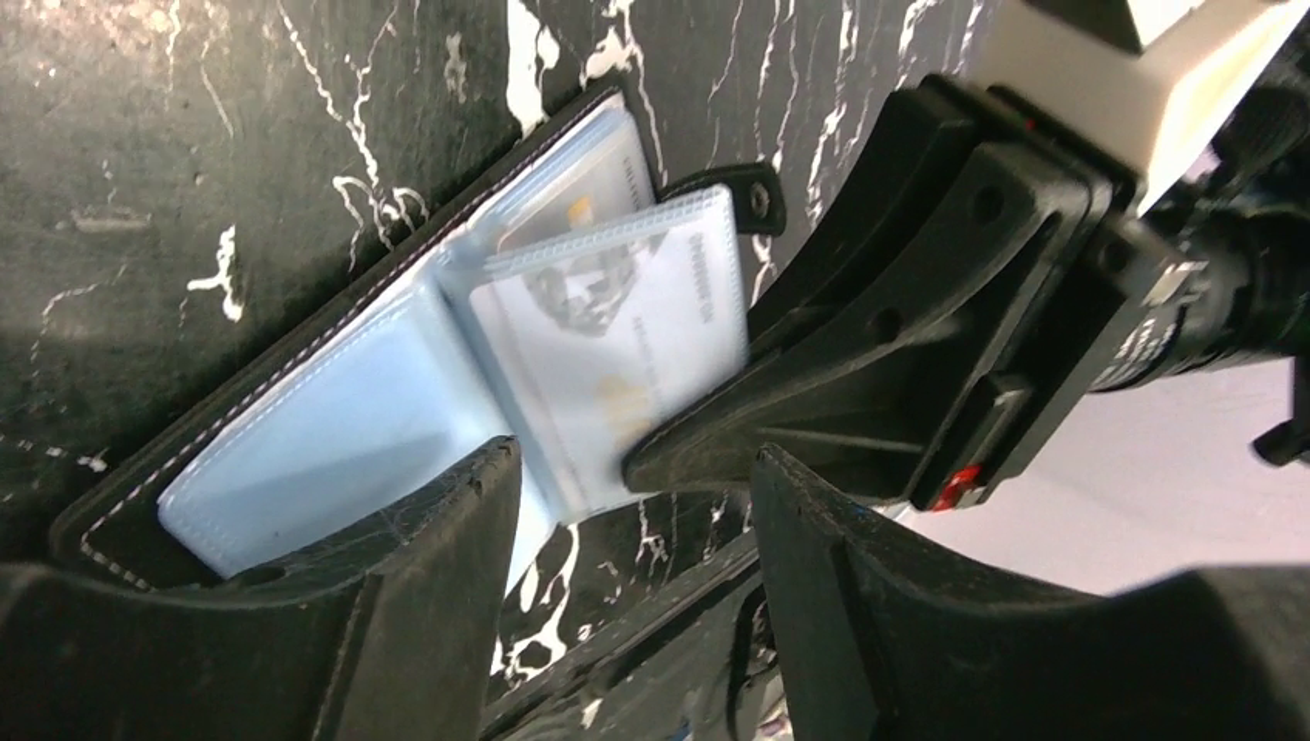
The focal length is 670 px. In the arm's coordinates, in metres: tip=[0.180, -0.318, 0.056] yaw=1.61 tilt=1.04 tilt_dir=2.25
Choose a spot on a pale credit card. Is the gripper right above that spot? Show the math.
Pale credit card: at (618, 332)
Spot straight below the gripper: (537, 424)
Gap right in the picture ≈ 0.010 m
Gap up in the picture ≈ 0.025 m
Picture right, in the arm's axes = (cos(yaw), sin(yaw)) = (cos(1.61), sin(1.61)) = (-0.039, 0.999)
Picture up, in the arm's axes = (-sin(yaw), cos(yaw)) = (-0.999, -0.039)
Move = gap right × picture right + gap up × picture up = 0.010 × (-0.039, 0.999) + 0.025 × (-0.999, -0.039) = (-0.025, 0.009) m
Goal = tip + move = (0.180, -0.318) + (-0.025, 0.009) = (0.155, -0.309) m
Length of the move = √((-0.025)² + 0.009²) = 0.027 m
Lined up (within 0.02 m)? 0.027 ≥ 0.02, so no
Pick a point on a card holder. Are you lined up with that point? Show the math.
Card holder: at (309, 448)
Spot straight below the gripper: (537, 424)
Gap right in the picture ≈ -0.052 m
Gap up in the picture ≈ 0.011 m (measured parallel to the ground, though from here the point appears below the landing spot)
Picture right, in the arm's axes = (cos(yaw), sin(yaw)) = (cos(1.61), sin(1.61)) = (-0.039, 0.999)
Picture up, in the arm's axes = (-sin(yaw), cos(yaw)) = (-0.999, -0.039)
Move = gap right × picture right + gap up × picture up = -0.052 × (-0.039, 0.999) + 0.011 × (-0.999, -0.039) = (-0.009, -0.052) m
Goal = tip + move = (0.180, -0.318) + (-0.009, -0.052) = (0.171, -0.370) m
Length of the move = √((-0.009)² + (-0.052)²) = 0.053 m
Lined up (within 0.02 m)? 0.053 ≥ 0.02, so no
